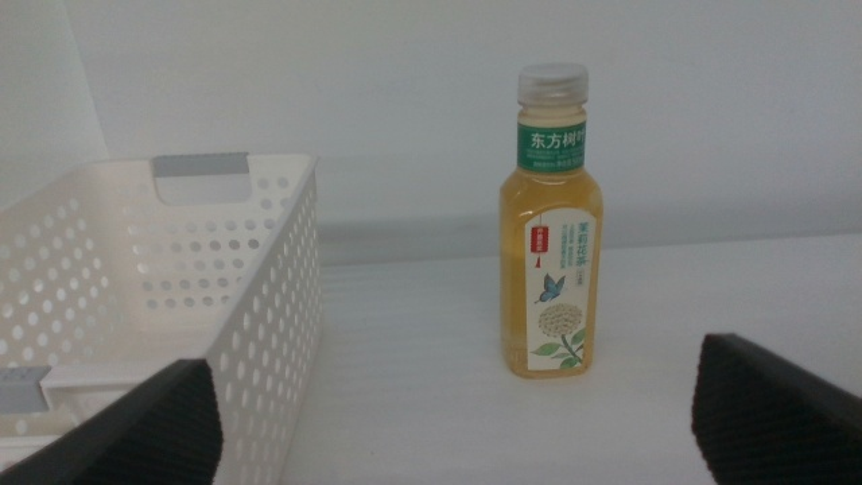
To move the view from the dustbin located at x=162, y=297 over to the tea bottle located at x=550, y=243, should the frame pan right or left? Answer: Right
To push the tea bottle located at x=550, y=243 toward the dustbin located at x=162, y=297, which side of the tea bottle located at x=550, y=243 does my hand go on, left or right, from the camera's view? Answer: Right
